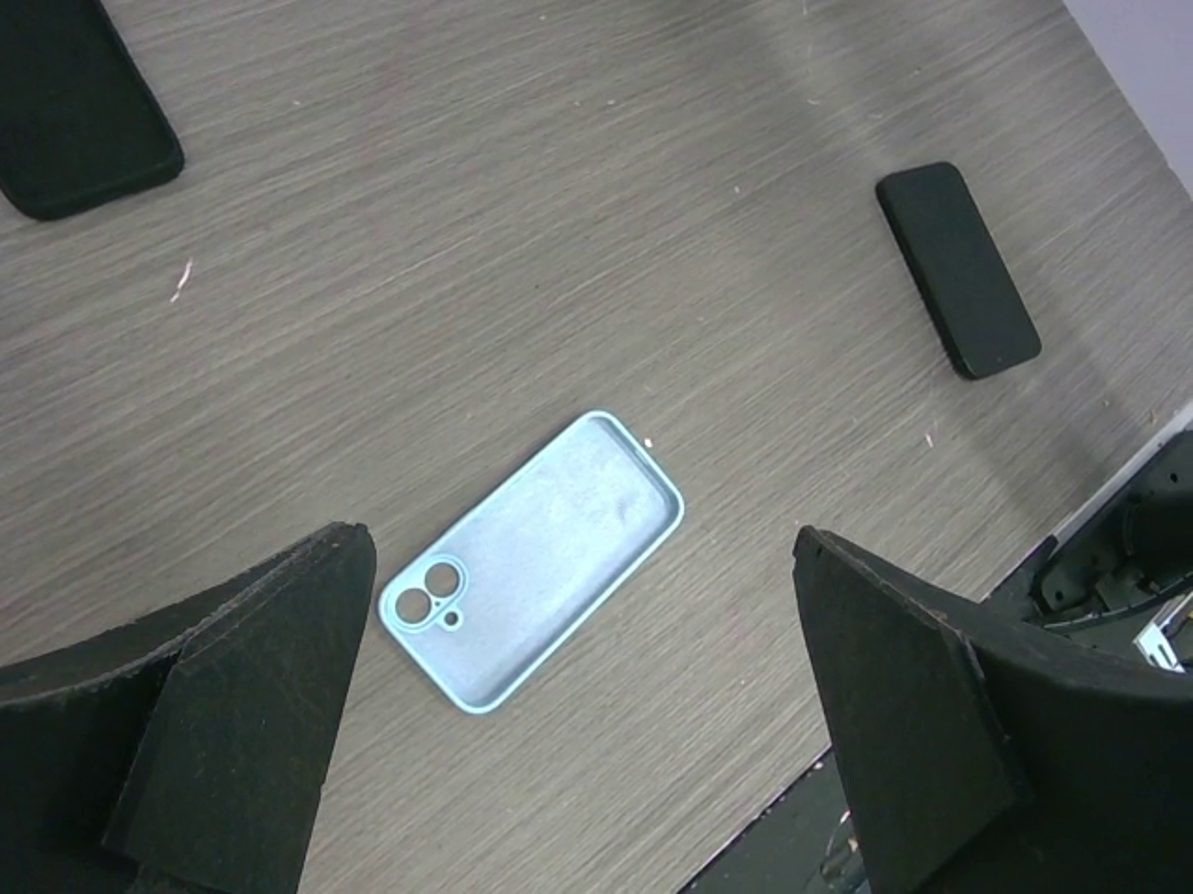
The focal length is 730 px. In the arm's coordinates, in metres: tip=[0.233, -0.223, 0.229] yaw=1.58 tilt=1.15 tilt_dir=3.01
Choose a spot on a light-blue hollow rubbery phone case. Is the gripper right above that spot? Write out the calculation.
Light-blue hollow rubbery phone case: pixel (515, 576)
Spot straight below the gripper: (457, 596)
Error right in the image ≈ 0.027 m
Error up in the image ≈ 0.010 m
Image right, in the arm's axes = (cos(yaw), sin(yaw)) = (cos(1.58), sin(1.58)) = (-0.009, 1.000)
Image up, in the arm's axes = (-sin(yaw), cos(yaw)) = (-1.000, -0.009)
Move = error right × image right + error up × image up = 0.027 × (-0.009, 1.000) + 0.010 × (-1.000, -0.009) = (-0.010, 0.027) m
Goal = tip + move = (0.233, -0.223) + (-0.010, 0.027) = (0.223, -0.196) m
Length of the move = √((-0.010)² + 0.027²) = 0.029 m
Lined up (within 0.02 m)? 0.029 ≥ 0.02, so no
